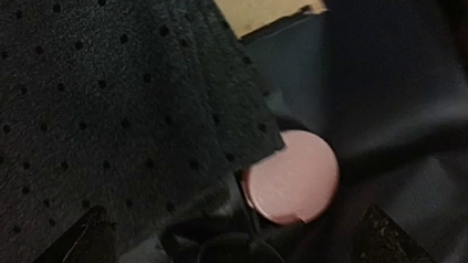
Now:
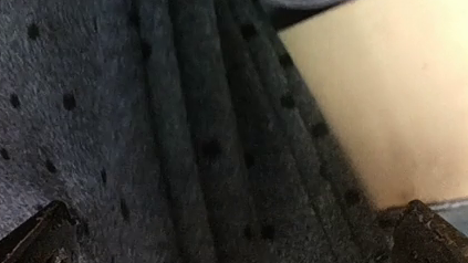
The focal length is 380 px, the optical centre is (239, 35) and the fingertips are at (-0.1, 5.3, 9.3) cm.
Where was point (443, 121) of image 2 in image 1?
out of view
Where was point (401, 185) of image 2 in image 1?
[245, 18]
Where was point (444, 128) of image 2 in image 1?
out of view
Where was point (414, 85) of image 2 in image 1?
out of view
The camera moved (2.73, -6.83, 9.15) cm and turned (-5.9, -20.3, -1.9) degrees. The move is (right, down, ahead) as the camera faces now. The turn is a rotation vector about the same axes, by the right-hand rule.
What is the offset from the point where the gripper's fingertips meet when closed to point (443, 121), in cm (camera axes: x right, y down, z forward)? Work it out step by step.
In image 1: out of view, so can't triangulate
Depth ≈ 8.2 cm
Right of the camera ≈ 5.0 cm
Down from the camera ≈ 2.1 cm
From the fingertips = (right, down, depth) - fingertips = (5.0, 2.1, 8.2) - (-0.1, 5.3, 9.3) = (5.1, -3.2, -1.1) cm
Would closing now pinch that exact spot? no
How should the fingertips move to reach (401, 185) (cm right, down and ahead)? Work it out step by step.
In image 1: (245, 18)
Lens distortion: too large to triangulate
Depth ≈ 9.1 cm
Right of the camera ≈ 4.4 cm
Down from the camera ≈ 4.1 cm
From the fingertips = (right, down, depth) - fingertips = (4.4, 4.1, 9.1) - (-0.1, 5.3, 9.3) = (4.5, -1.2, -0.2) cm
Would closing now pinch that exact spot? maybe
